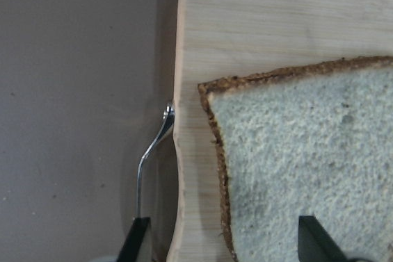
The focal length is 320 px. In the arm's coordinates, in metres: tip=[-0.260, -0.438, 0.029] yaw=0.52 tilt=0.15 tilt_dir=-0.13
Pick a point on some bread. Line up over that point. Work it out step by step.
Bread: pixel (316, 169)
Going straight down, the gripper lands at: (223, 229)
Error right in the image ≈ 0.048 m
Error up in the image ≈ 0.029 m
Image right, in the arm's axes = (cos(yaw), sin(yaw)) = (cos(0.52), sin(0.52)) = (0.868, 0.497)
Image up, in the arm's axes = (-sin(yaw), cos(yaw)) = (-0.497, 0.868)
Move = error right × image right + error up × image up = 0.048 × (0.868, 0.497) + 0.029 × (-0.497, 0.868) = (0.027, 0.049) m
Target = tip + move = (-0.260, -0.438) + (0.027, 0.049) = (-0.233, -0.389) m
Length of the move = √(0.027² + 0.049²) = 0.056 m
Lined up before the move (within 0.02 m)? 0.056 ≥ 0.02, so no
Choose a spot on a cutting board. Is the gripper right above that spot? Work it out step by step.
Cutting board: pixel (254, 24)
Going straight down, the gripper lands at: (223, 229)
Error right in the image ≈ 0.018 m
Error up in the image ≈ 0.102 m
Image right, in the arm's axes = (cos(yaw), sin(yaw)) = (cos(0.52), sin(0.52)) = (0.868, 0.497)
Image up, in the arm's axes = (-sin(yaw), cos(yaw)) = (-0.497, 0.868)
Move = error right × image right + error up × image up = 0.018 × (0.868, 0.497) + 0.102 × (-0.497, 0.868) = (-0.035, 0.097) m
Target = tip + move = (-0.260, -0.438) + (-0.035, 0.097) = (-0.295, -0.341) m
Length of the move = √((-0.035)² + 0.097²) = 0.103 m
Lined up (within 0.02 m)? 0.103 ≥ 0.02, so no
